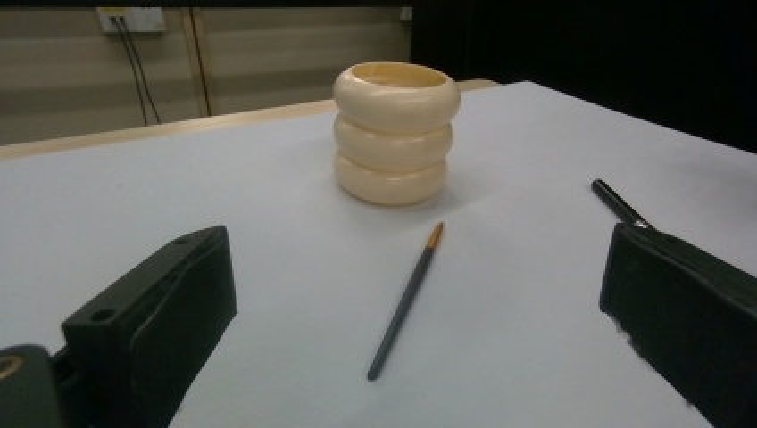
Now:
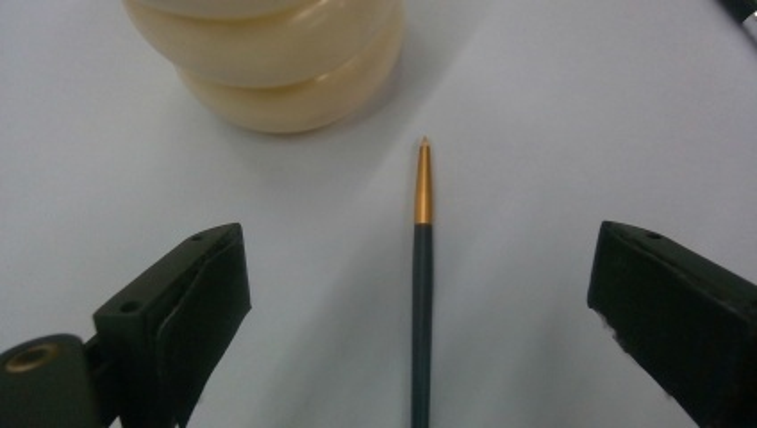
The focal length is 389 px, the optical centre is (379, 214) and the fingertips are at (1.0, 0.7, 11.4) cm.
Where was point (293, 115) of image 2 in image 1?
[379, 188]
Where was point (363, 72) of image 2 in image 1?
[419, 184]
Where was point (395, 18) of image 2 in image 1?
[443, 166]
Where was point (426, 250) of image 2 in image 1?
[426, 261]
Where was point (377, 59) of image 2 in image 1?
[428, 182]
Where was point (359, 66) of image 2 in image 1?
[418, 180]
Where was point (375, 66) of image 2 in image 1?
[426, 185]
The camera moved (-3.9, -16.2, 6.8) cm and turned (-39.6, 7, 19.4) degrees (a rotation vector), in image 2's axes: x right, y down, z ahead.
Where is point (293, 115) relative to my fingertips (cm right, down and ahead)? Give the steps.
In image 1: (379, 188)
Lens distortion: small
With the camera's turn undone = (379, 188) rotated by (39.6, -7, -19.4) degrees = (250, -137)
Shift in y = -137 − 115 = -252 px
Pixels from centre = -137 − 214 = -351 px
Depth = (focal length × move down − pixels from centre × move ahead) ÷ shift = (389 × (-16.2) − (-351) × 6.8) ÷ (-252) = (-6301.8 − (-2386.8)) ÷ (-252) = -3915 ÷ (-252) = 15.5 cm
Right of the camera = (x − centre x) × depth ÷ focal length = (293 − 379) × 15.5 ÷ 389 = -3.4 cm
Down from the camera = (y − centre y) × depth ÷ focal length = (115 − 214) × 15.5 ÷ 389 = -3.9 cm
Offset = (right, down, depth) − fingertips = (-3.4, -3.9, 15.5) − (1.0, 0.7, 11.4) = (-4.4, -4.6, 4.1) cm
Between the fingers? no
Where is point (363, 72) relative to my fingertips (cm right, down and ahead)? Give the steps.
In image 1: (419, 184)
Lens distortion: small
With the camera's turn undone = (419, 184) rotated by (39.6, -7, -19.4) degrees = (300, -163)
Shift in y = -163 − 72 = -235 px
Pixels from centre = -163 − 214 = -377 px
Depth = (focal length × move down − pixels from centre × move ahead) ÷ shift = (389 × (-16.2) − (-377) × 6.8) ÷ (-235) = (-6301.8 − (-2563.6)) ÷ (-235) = -3738.2 ÷ (-235) = 15.9 cm
Right of the camera = (x − centre x) × depth ÷ focal length = (363 − 379) × 15.9 ÷ 389 = -0.7 cm
Down from the camera = (y − centre y) × depth ÷ focal length = (72 − 214) × 15.9 ÷ 389 = -5.8 cm
Offset = (right, down, depth) − fingertips = (-0.7, -5.8, 15.9) − (1.0, 0.7, 11.4) = (-1.7, -6.5, 4.5) cm
Between the fingers? no
